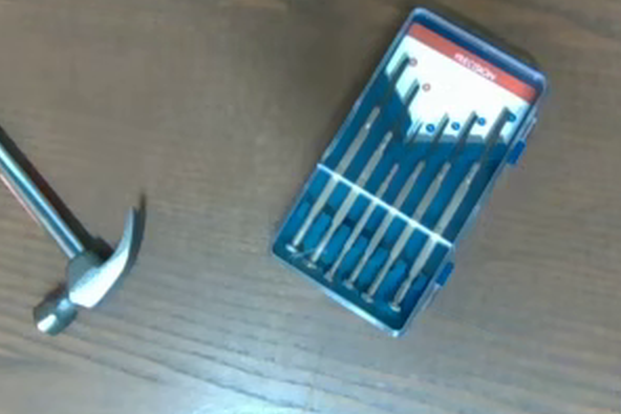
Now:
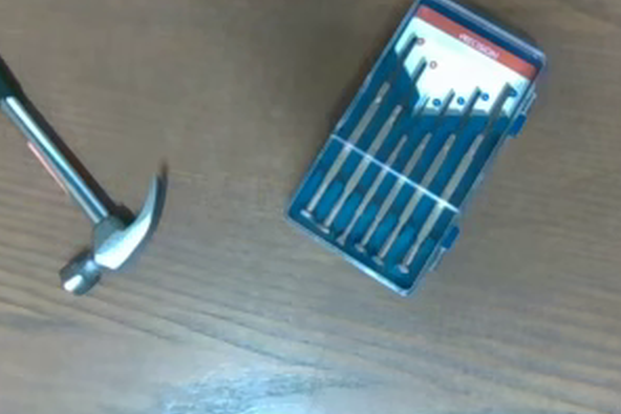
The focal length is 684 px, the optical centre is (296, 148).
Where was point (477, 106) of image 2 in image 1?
[473, 131]
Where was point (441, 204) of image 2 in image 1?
[434, 238]
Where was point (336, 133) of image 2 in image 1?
[323, 162]
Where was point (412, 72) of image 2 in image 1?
[404, 95]
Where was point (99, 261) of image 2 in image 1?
[74, 299]
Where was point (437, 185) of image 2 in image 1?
[430, 218]
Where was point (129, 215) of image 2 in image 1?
[105, 249]
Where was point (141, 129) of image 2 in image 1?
[118, 156]
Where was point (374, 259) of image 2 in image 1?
[363, 297]
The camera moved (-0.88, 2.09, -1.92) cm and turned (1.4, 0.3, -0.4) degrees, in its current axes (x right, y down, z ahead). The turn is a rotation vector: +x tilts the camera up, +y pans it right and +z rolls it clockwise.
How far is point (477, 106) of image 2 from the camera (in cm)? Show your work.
In image 1: (473, 131)
Lens distortion: small
Without the rotation = (473, 131) rotated by (-1.4, -0.3, 0.4) degrees = (469, 149)
Disparity in y = 149 − 106 = 43 px
Pixels from centre = 149 − 148 = 1 px
Depth = (focal length × move down − pixels from centre × move ahead) / disparity = (684 × 2.09 − 1 × (-1.92)) / 43 = (1429.56 − (-1.92)) / 43 = 1431.48 / 43 = 33.3 cm
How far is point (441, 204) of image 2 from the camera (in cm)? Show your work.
In image 1: (434, 238)
Lens distortion: small
Without the rotation = (434, 238) rotated by (-1.4, -0.3, 0.4) degrees = (430, 256)
Disparity in y = 256 − 204 = 52 px
Pixels from centre = 256 − 148 = 108 px
Depth = (focal length × move down − pixels from centre × move ahead) / disparity = (684 × 2.09 − 108 × (-1.92)) / 52 = (1429.56 − (-207.36)) / 52 = 1636.92 / 52 = 31.5 cm
